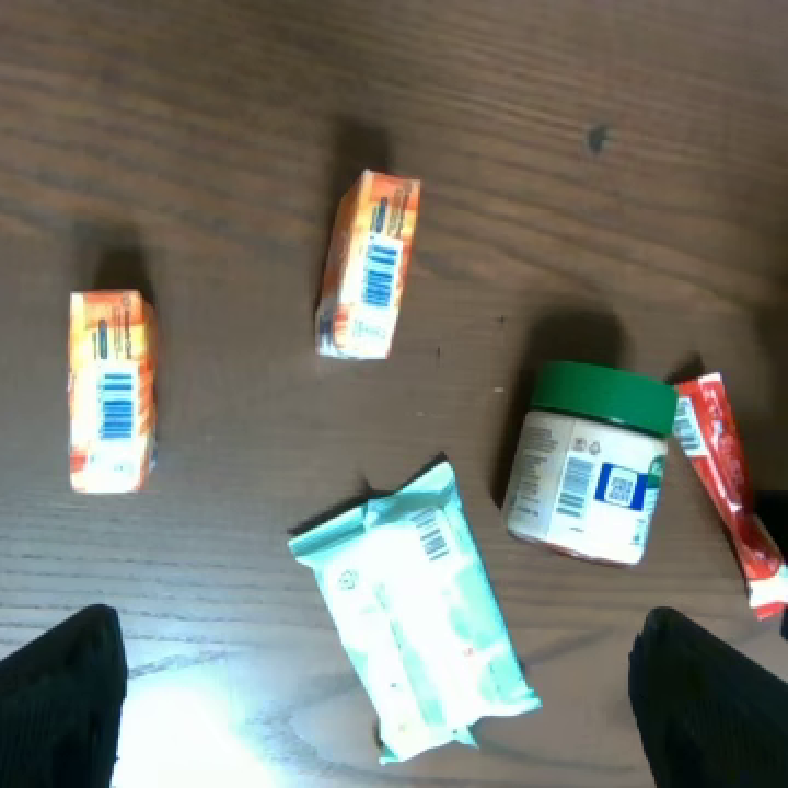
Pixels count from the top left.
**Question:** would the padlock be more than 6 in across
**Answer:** There isn't a padlock in this view.

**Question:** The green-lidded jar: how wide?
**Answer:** roughly 2.5 in

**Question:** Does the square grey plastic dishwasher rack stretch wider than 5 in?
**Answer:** I'd need a view that shows the square grey plastic dishwasher rack, and this one doesn't.

